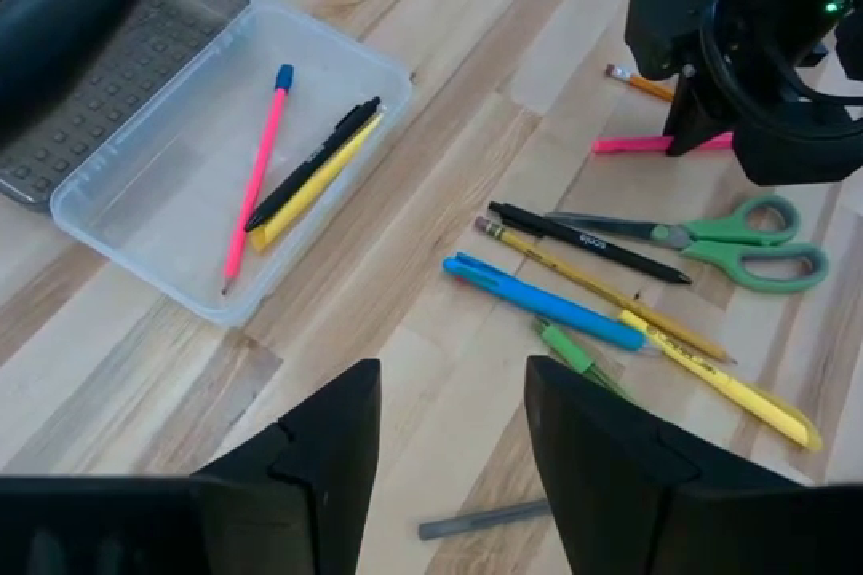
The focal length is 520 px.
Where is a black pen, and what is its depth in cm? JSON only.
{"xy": [358, 117], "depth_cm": 36.9}
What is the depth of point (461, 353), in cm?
32.2
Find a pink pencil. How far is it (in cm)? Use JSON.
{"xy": [283, 85], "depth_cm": 37.3}
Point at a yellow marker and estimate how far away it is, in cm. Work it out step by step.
Pixel: (751, 398)
Edges: (620, 313), (822, 442)
Size in pixels = √((822 - 620)² + (442 - 313)²) = 240 px
Actual size ≈ 14.1 cm
Depth = focal length × actual size / size in pixels = 520 × 14.1 / 240 = 30.6 cm
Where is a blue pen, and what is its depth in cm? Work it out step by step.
Pixel: (464, 265)
Edges: (446, 259), (643, 347)
Size in pixels = √((643 - 446)² + (347 - 259)²) = 216 px
Actual size ≈ 13.5 cm
Depth = focal length × actual size / size in pixels = 520 × 13.5 / 216 = 32.5 cm
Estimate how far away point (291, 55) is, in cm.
38.8
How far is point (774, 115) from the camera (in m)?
0.274
